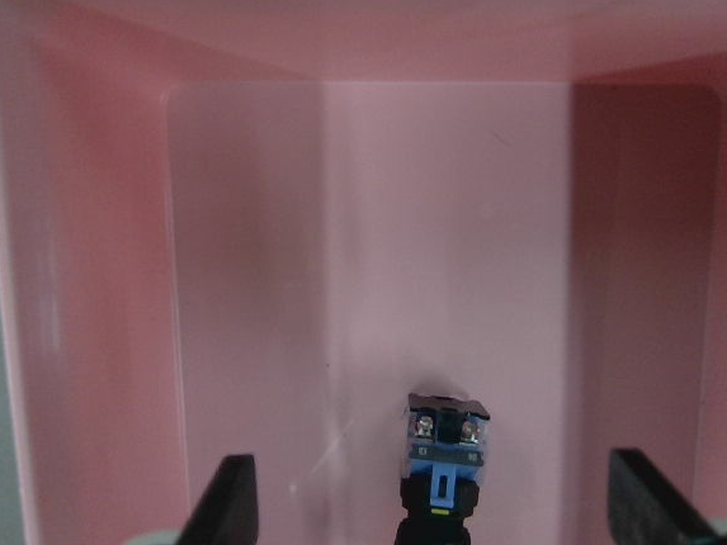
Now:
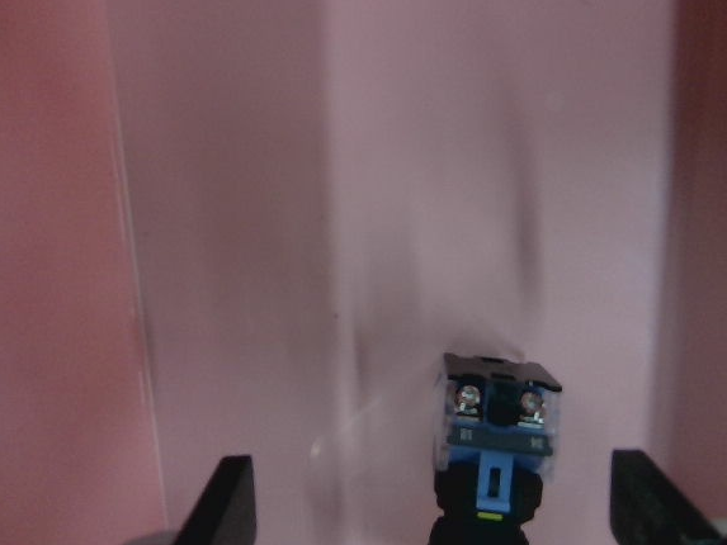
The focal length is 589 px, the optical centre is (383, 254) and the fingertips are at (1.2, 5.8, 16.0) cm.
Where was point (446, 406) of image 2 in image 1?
[409, 432]
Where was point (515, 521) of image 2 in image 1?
[458, 515]
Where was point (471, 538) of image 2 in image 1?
[427, 533]
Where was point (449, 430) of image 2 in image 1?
[411, 448]
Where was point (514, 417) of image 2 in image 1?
[456, 438]
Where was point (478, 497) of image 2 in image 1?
[431, 497]
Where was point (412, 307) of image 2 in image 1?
[385, 360]
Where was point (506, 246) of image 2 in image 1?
[455, 315]
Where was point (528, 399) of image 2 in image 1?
[467, 426]
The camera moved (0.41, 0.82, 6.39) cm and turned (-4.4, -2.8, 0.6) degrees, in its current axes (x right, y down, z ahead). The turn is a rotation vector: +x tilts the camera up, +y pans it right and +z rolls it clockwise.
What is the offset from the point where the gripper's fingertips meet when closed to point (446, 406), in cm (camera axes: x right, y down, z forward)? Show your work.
In image 1: (409, 432)
Lens distortion: small
Corrected for the turn = (409, 432) rotated by (4.4, 2.8, -0.6) degrees = (439, 384)
Shift in y = 384 - 406 = -22 px
Pixels from centre = 384 - 254 = 130 px
Depth = (focal length × move down - pixels from centre × move ahead) / shift = (589 × 0.82 - 130 × 6.39) / (-22) = (482.98 - 830.7) / (-22) = -347.72 / (-22) = 15.8 cm
Right of the camera = (x - centre x) × depth / focal length = (446 - 383) × 15.8 / 589 = 1.7 cm
Down from the camera = (y - centre y) × depth / focal length = (406 - 254) × 15.8 / 589 = 4.1 cm
From the fingertips = (right, down, depth) - fingertips = (1.7, 4.1, 15.8) - (1.2, 5.8, 16.0) = (0.5, -1.7, -0.2) cm
Between the fingers? maybe
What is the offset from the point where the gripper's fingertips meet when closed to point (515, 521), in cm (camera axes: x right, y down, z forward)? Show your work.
In image 1: (458, 515)
Lens distortion: small
Corrected for the turn = (458, 515) rotated by (4.4, 2.8, -0.6) degrees = (487, 463)
Shift in y = 463 - 521 = -58 px
Pixels from centre = 463 - 254 = 209 px
Depth = (focal length × move down - pixels from centre × move ahead) / shift = (589 × 0.82 - 209 × 6.39) / (-58) = (482.98 - 1335.51) / (-58) = -852.53 / (-58) = 14.7 cm
Right of the camera = (x - centre x) × depth / focal length = (515 - 383) × 14.7 / 589 = 3.3 cm
Down from the camera = (y - centre y) × depth / focal length = (521 - 254) × 14.7 / 589 = 6.7 cm
From the fingertips = (right, down, depth) - fingertips = (3.3, 6.7, 14.7) - (1.2, 5.8, 16.0) = (2.1, 0.9, -1.3) cm
Between the fingers? maybe
